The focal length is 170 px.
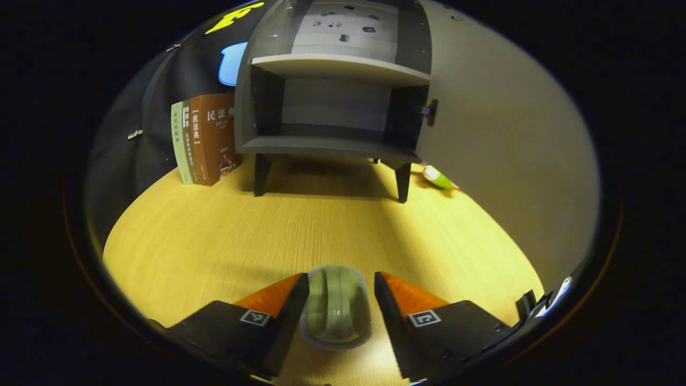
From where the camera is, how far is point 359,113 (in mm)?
470

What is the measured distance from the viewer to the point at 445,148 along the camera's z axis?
0.219 m

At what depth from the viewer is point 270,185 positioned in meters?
0.380

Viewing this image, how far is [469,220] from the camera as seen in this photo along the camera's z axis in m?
0.343

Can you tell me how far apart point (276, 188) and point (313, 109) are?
30.0 cm

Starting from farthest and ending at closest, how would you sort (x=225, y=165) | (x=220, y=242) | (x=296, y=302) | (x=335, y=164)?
(x=335, y=164) > (x=225, y=165) > (x=220, y=242) > (x=296, y=302)

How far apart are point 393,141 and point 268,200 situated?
1.064 ft

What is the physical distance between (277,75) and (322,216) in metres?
0.426

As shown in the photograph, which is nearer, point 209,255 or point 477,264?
point 209,255

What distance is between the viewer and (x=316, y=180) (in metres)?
0.419

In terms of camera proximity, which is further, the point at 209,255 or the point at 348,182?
the point at 348,182

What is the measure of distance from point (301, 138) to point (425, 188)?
1.185 feet

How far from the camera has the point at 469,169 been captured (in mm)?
175

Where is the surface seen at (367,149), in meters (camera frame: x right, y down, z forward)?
(0.046, -0.094, 0.298)

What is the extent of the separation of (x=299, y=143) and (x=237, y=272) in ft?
0.858

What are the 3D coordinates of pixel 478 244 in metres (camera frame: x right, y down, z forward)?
(0.298, 0.120, 0.272)

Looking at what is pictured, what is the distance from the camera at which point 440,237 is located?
288 millimetres

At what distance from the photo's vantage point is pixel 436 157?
0.796 ft

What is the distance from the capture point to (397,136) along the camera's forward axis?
40.9 cm

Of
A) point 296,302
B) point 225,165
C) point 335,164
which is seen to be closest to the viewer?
point 296,302

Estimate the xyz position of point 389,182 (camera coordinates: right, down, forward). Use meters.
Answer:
(0.130, -0.043, 0.456)

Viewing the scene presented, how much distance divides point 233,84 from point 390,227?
2.736 ft

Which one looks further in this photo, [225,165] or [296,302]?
[225,165]
